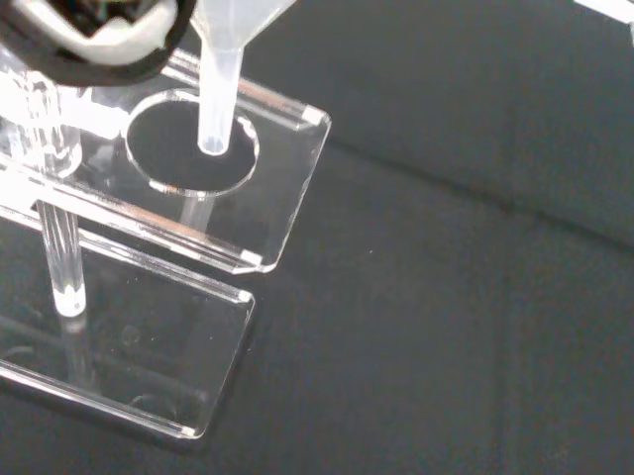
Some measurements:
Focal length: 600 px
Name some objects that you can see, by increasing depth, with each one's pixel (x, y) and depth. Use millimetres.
1. clear glass tube: [43, 142], 207 mm
2. clear acrylic rack: [94, 321], 361 mm

